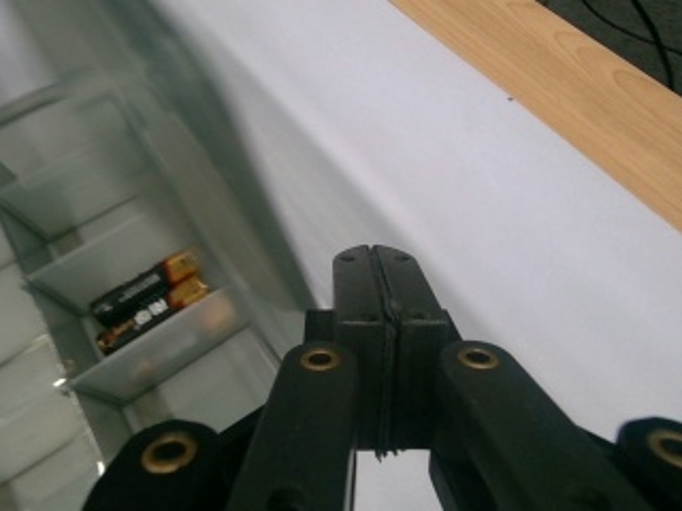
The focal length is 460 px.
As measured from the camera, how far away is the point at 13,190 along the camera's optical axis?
19.5 cm

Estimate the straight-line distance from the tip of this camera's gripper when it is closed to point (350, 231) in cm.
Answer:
11.7

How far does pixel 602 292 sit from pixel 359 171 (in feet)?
0.421

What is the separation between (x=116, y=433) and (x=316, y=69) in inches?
8.74

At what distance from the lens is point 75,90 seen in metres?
0.227

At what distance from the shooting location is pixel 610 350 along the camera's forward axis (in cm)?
19.8

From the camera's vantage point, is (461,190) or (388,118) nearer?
(461,190)

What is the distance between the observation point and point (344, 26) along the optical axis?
29.7 cm

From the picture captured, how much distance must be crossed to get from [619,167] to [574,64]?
0.083 meters

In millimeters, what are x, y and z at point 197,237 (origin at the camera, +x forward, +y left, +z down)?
(213, 67, -8)

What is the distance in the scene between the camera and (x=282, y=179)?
24.3 centimetres

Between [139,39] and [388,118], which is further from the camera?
[139,39]

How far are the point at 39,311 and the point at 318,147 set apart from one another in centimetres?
15.3

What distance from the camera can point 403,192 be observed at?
238 millimetres

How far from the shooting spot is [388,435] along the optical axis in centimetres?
8.1

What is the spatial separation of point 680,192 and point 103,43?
0.356m

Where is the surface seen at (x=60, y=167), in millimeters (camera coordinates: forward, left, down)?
(202, 125, -39)

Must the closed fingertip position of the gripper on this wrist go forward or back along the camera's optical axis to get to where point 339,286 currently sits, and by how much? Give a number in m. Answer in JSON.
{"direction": "back", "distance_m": 0.022}

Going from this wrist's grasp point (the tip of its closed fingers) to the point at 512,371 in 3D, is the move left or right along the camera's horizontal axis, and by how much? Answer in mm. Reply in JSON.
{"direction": "right", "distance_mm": 19}

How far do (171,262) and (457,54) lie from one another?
207mm

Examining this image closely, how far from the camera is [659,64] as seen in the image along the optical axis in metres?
1.176

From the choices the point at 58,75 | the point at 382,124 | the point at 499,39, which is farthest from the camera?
the point at 499,39

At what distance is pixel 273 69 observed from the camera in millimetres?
282

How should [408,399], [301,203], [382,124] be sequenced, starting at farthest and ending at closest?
1. [382,124]
2. [301,203]
3. [408,399]

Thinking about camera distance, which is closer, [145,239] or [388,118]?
[145,239]

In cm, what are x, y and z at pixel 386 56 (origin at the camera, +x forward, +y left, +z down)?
(28.3, -2.8, -12.2)

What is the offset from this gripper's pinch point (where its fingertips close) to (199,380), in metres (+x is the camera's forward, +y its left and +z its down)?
(0.084, 0.067, 0.047)
